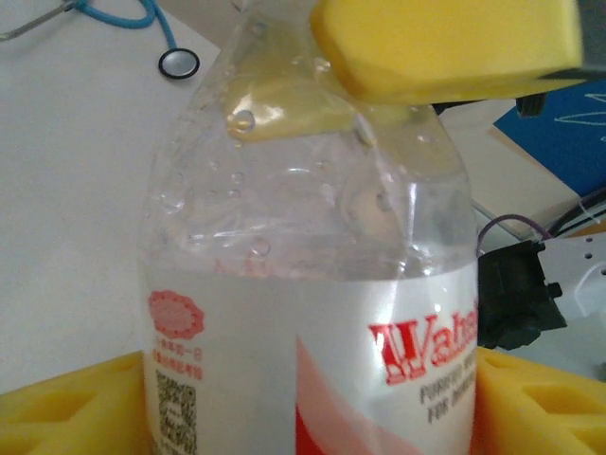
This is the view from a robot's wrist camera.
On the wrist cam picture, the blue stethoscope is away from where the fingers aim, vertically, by 6cm up.
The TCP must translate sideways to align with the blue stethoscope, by 15cm left.
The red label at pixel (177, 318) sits 6cm from the camera.
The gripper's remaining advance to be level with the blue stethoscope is 40cm.
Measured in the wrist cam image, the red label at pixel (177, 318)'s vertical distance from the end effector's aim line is 3cm up.
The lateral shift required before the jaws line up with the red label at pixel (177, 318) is 2cm left.
